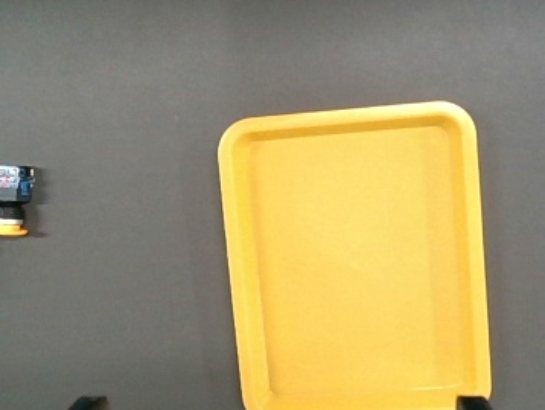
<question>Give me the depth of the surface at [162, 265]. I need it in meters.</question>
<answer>0.674 meters</answer>
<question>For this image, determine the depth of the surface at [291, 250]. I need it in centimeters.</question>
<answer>64.6 centimeters</answer>
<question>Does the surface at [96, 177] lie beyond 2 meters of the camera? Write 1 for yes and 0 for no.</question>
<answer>0</answer>
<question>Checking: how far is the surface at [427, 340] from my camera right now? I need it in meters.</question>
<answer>0.632 meters</answer>
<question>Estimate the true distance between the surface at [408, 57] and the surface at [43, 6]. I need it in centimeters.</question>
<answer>40.7 centimeters</answer>
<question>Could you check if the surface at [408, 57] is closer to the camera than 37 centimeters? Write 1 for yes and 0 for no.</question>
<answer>0</answer>
